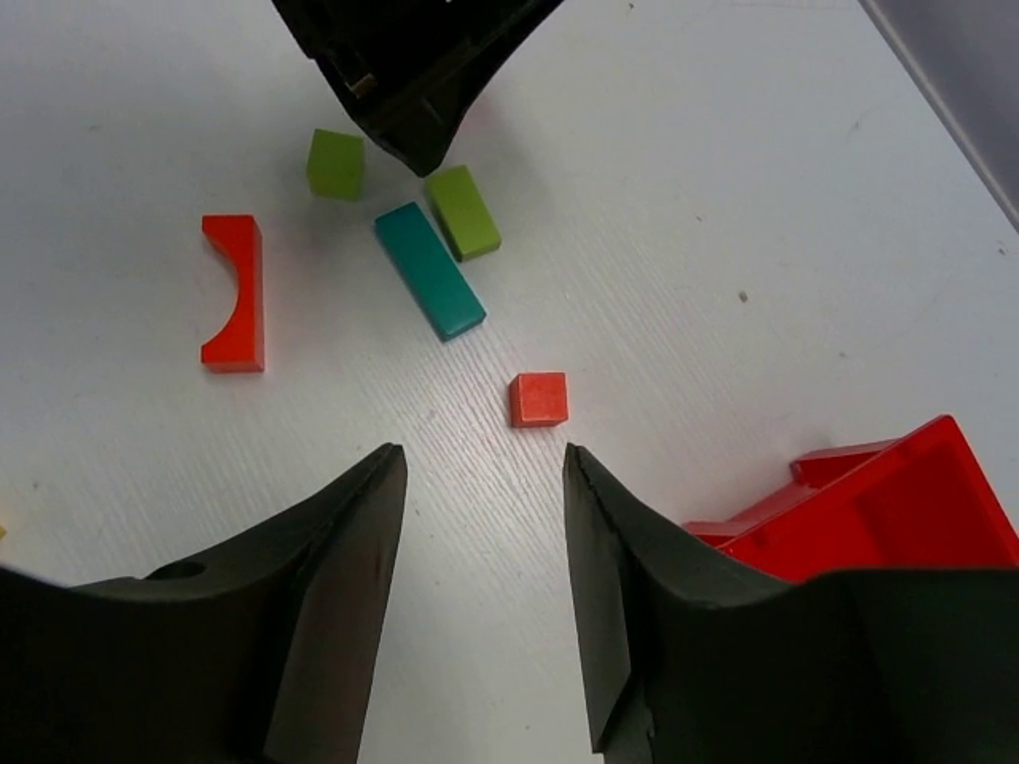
Input: What's the grasp width for the small red cube seen at (535,390) in m?
Output: roughly 0.029 m
Input: Please estimate how far the small red cube seen at (535,390) lies from the red plastic bin seen at (911,502). (Unit: m)
Output: roughly 0.210 m
Input: Depth to the small red cube seen at (535,390), please. (Unit: m)
Output: roughly 0.318 m
